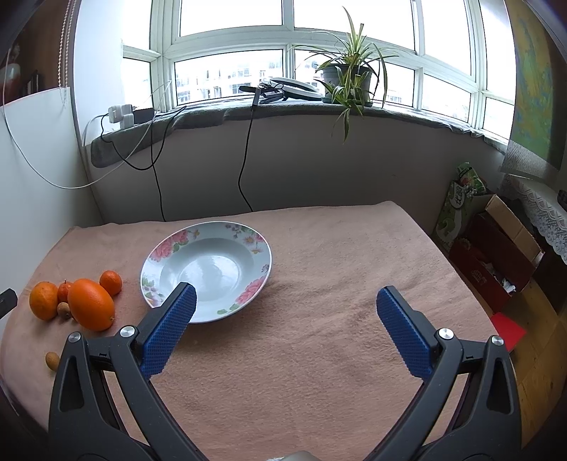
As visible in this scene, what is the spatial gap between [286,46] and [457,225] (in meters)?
1.19

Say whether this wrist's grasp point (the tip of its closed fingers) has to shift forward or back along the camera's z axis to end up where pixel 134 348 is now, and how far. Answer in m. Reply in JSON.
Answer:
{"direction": "back", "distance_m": 0.074}

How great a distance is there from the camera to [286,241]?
1.116 ft

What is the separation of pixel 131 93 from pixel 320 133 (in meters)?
0.88

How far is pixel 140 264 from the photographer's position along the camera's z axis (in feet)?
0.96

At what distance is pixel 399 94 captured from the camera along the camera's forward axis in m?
1.12

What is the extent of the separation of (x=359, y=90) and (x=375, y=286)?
0.35 m

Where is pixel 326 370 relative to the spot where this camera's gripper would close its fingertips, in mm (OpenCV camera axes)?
(38, 102, 41)

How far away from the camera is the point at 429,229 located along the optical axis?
71.3cm

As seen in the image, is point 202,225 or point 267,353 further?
point 202,225

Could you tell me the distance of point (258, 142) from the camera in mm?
472

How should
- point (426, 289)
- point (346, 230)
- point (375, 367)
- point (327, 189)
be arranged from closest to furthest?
point (375, 367) < point (426, 289) < point (346, 230) < point (327, 189)

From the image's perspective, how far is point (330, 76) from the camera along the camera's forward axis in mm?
468

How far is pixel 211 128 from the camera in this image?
1.445ft

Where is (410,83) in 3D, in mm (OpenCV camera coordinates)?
(856, -956, 1075)

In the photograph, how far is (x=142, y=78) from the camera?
739 millimetres

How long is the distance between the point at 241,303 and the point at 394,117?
0.55 metres

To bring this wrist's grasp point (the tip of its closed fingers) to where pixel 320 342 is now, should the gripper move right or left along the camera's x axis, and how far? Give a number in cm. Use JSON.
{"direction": "right", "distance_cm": 3.5}

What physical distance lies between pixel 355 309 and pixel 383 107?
528 millimetres

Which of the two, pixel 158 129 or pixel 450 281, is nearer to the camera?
pixel 450 281

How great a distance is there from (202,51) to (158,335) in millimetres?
1328

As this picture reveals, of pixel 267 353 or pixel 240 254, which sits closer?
pixel 267 353

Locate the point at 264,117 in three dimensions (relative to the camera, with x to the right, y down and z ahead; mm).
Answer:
(-45, -238, 447)

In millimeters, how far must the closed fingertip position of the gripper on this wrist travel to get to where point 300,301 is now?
130

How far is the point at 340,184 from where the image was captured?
559 mm

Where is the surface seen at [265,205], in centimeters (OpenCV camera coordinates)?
(-5.0, -4.8, 55.3)

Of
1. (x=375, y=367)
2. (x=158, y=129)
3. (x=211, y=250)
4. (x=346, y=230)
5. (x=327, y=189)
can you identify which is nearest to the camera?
(x=375, y=367)
